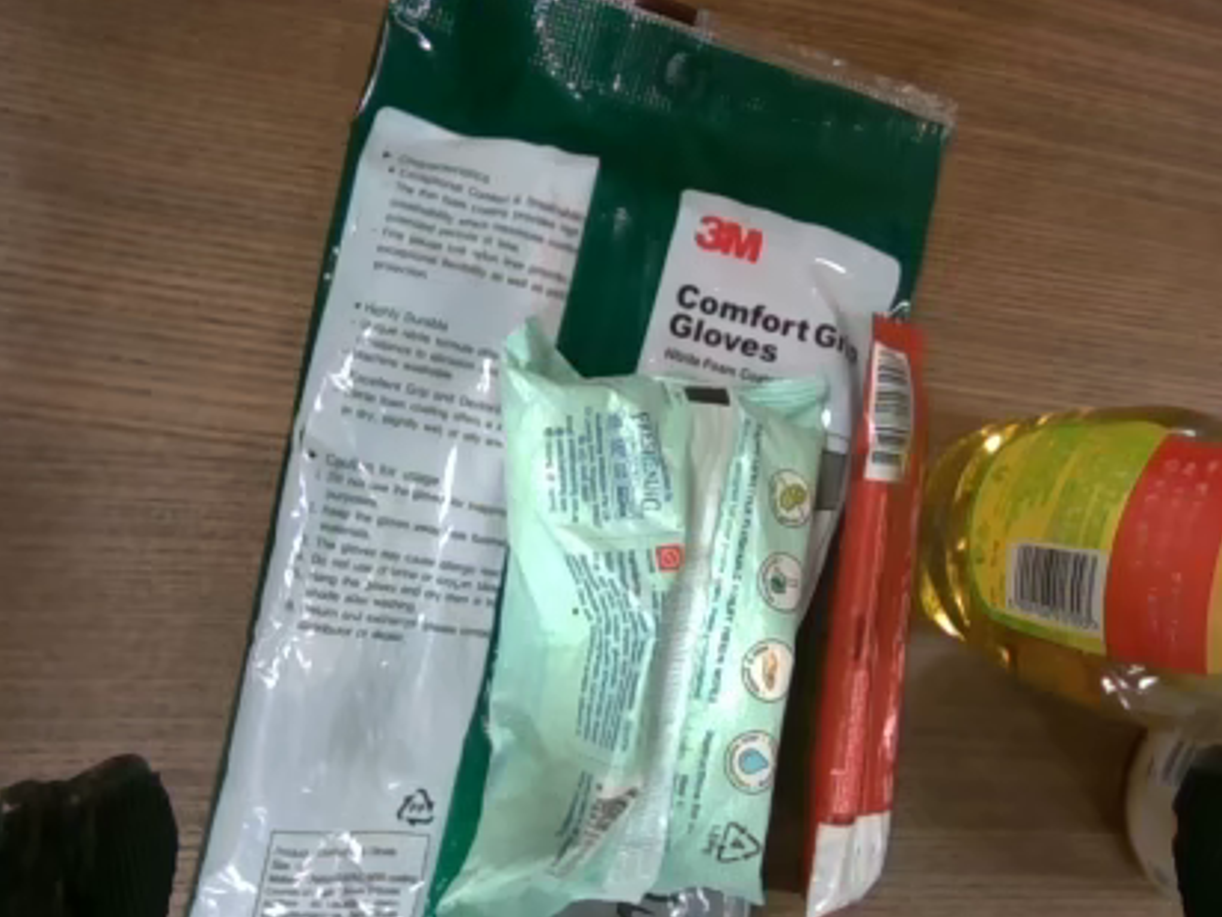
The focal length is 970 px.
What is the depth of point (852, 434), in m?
0.230
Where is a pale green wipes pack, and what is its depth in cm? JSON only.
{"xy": [662, 467], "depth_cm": 19.4}
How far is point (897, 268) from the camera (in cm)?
24.0
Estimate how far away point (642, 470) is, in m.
0.193
